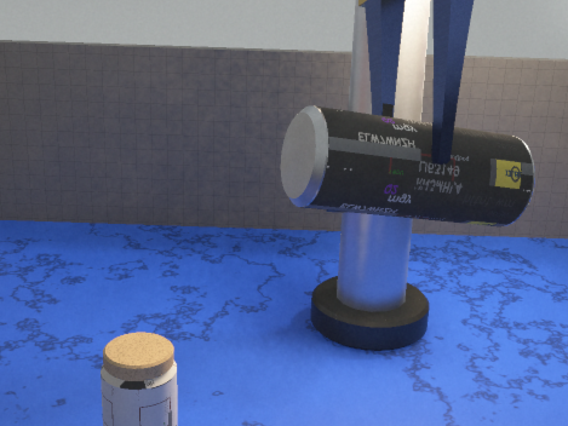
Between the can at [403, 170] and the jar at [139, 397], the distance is 355 mm.
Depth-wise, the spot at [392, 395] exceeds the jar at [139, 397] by 146 mm.
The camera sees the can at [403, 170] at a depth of 413 mm.
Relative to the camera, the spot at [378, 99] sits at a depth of 475 mm.
